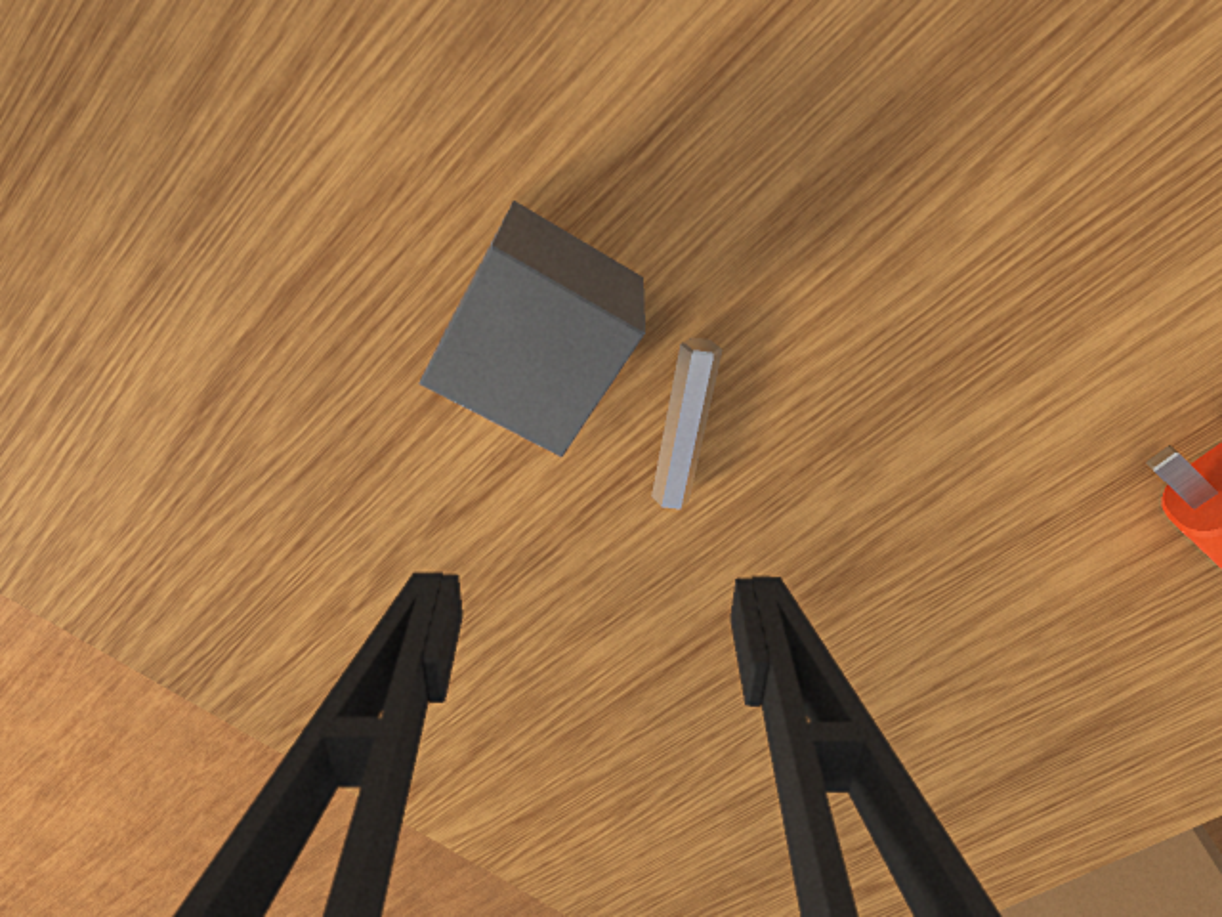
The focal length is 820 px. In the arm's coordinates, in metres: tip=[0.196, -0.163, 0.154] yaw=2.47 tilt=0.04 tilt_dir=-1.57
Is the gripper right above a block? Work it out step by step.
Block: at (539, 331)
Where the gripper would land: (609, 363)
Error right in the image: about -0.012 m
Error up in the image: about 0.022 m
Image right, in the arm's axes = (cos(yaw), sin(yaw)) = (cos(2.47), sin(2.47)) = (-0.783, 0.622)
Image up, in the arm's axes = (-sin(yaw), cos(yaw)) = (-0.622, -0.783)
Move = error right * image right + error up * image up = -0.012 * (-0.783, 0.622) + 0.022 * (-0.622, -0.783) = (-0.004, -0.025) m
New position = tip + move = (0.196, -0.163) + (-0.004, -0.025) = (0.192, -0.188) m
Distance to move = sqrt((-0.004)^2 + (-0.025)^2) = 0.025 m
Lined up (within 0.02 m)? 0.025 >= 0.02, so no
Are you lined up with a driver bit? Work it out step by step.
Driver bit: at (686, 421)
Where the gripper would land: (609, 363)
Error right in the image: about 0.018 m
Error up in the image: about -0.010 m
Image right, in the arm's axes = (cos(yaw), sin(yaw)) = (cos(2.47), sin(2.47)) = (-0.783, 0.622)
Image up, in the arm's axes = (-sin(yaw), cos(yaw)) = (-0.622, -0.783)
Move = error right * image right + error up * image up = 0.018 * (-0.783, 0.622) + (-0.010) * (-0.622, -0.783) = (-0.008, 0.019) m
New position = tip + move = (0.196, -0.163) + (-0.008, 0.019) = (0.188, -0.144) m
Distance to move = sqrt((-0.008)^2 + 0.019^2) = 0.021 m
Lined up (within 0.02 m)? 0.021 >= 0.02, so no
